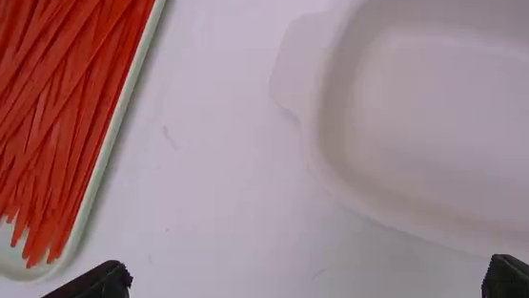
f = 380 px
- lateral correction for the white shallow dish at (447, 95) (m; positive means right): 0.09
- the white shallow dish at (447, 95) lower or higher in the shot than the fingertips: higher
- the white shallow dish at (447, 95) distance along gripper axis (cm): 15
